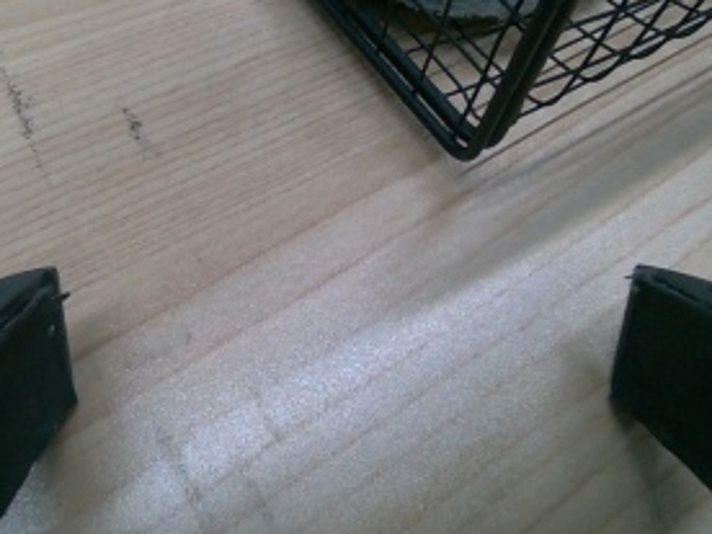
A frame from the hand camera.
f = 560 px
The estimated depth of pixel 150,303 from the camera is 3.9 in.
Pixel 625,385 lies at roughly 3.8 in from the camera.
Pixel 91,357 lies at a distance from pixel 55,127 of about 2.1 in.
